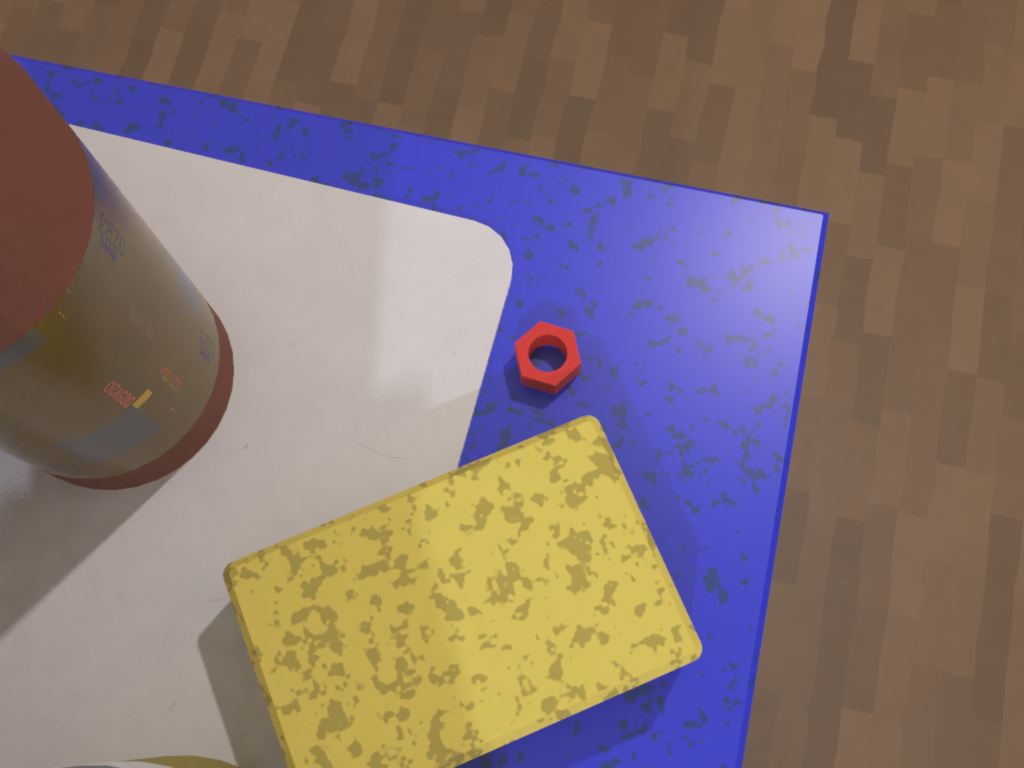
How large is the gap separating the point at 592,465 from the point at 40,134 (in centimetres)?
14.0

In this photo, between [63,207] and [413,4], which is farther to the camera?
[413,4]

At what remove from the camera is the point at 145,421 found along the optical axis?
0.259m

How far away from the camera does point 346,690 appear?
252 mm

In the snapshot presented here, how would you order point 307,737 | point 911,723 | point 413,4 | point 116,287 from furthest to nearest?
point 413,4 > point 911,723 > point 307,737 > point 116,287

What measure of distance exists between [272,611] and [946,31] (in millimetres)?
1126

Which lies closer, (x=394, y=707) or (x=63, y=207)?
(x=63, y=207)

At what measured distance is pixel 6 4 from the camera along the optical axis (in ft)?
3.930

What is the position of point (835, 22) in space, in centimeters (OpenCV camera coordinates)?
(34.1, -38.1, 117.3)

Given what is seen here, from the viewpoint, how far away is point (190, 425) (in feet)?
0.921

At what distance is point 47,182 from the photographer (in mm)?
188

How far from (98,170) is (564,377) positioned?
12.8 centimetres

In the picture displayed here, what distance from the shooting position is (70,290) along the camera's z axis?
20.2 centimetres

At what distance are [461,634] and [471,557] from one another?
1.8 centimetres

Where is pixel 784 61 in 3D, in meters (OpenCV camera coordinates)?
(0.284, -0.336, 1.161)

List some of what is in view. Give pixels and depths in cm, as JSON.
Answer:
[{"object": "nut", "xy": [557, 340], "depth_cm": 29.9}]

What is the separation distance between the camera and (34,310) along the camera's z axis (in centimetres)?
19.6

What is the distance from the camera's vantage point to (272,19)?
1.187 metres
